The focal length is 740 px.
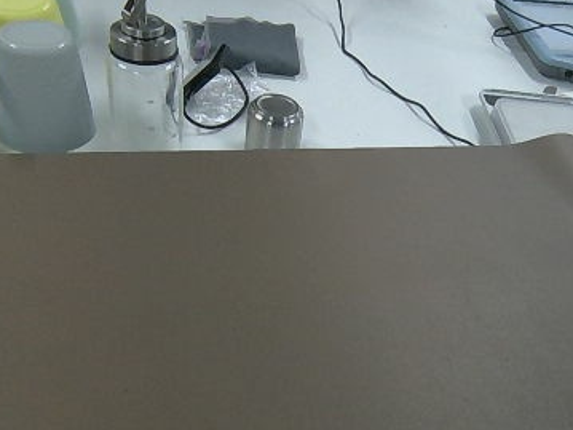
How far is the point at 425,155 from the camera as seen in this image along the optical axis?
2.068ft

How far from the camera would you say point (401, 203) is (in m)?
0.575

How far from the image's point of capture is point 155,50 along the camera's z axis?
59.8 centimetres

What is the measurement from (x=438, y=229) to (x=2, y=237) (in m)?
0.300

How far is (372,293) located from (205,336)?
0.383 ft

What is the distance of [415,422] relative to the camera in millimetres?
414

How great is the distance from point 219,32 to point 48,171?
0.448 meters

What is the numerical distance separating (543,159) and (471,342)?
0.797 ft

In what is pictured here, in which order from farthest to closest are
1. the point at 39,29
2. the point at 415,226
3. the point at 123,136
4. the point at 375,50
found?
the point at 375,50 > the point at 123,136 > the point at 39,29 > the point at 415,226

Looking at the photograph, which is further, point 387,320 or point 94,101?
point 94,101

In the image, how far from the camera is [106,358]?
1.411 ft

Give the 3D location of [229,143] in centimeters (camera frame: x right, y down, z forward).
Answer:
(-5.9, -7.4, 79.5)

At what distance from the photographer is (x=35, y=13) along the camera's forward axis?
62.0cm

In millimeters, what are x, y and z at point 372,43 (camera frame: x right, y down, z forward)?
(118, -232, 1023)

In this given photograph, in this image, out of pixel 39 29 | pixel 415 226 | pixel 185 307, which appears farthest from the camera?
pixel 39 29

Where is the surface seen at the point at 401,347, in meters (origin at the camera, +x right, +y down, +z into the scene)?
(0.072, 0.083, 0.458)

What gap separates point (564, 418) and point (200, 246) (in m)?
0.260

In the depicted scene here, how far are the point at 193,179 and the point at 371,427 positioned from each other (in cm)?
24.3

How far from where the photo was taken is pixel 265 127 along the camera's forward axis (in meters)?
0.754

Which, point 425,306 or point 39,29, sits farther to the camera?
point 39,29

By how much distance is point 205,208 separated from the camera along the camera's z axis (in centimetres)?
54.3

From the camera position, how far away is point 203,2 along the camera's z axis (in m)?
1.046

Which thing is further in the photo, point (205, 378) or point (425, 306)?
point (425, 306)
